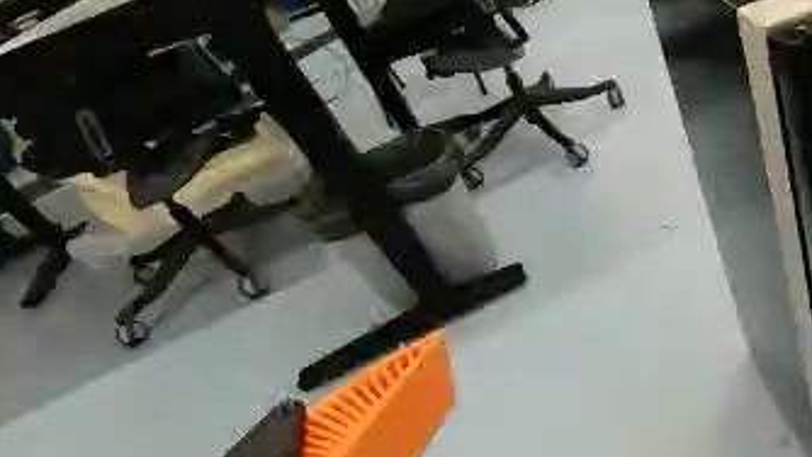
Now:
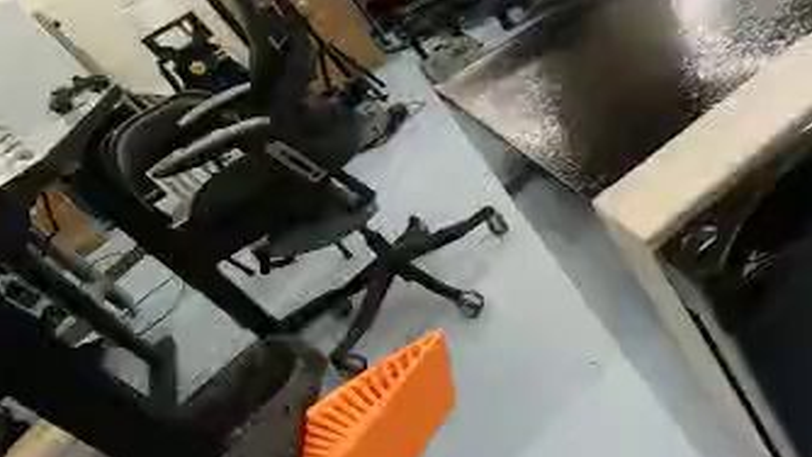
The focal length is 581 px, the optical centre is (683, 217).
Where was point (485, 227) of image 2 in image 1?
[604, 96]
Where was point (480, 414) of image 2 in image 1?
[565, 241]
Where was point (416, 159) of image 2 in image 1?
[557, 26]
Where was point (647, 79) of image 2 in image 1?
out of view
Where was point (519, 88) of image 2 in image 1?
out of view
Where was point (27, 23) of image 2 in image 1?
out of view
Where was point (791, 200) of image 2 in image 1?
out of view
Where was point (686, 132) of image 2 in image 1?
out of view
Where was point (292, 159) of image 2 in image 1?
out of view
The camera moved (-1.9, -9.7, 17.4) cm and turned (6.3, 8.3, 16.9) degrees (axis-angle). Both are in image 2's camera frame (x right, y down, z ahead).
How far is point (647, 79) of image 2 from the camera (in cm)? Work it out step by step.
Match in image 1: out of view, so can't triangulate
Estimated depth ≈ 34.0 cm
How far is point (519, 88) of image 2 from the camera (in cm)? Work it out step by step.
Match in image 1: out of view, so can't triangulate
Estimated depth ≈ 41.8 cm
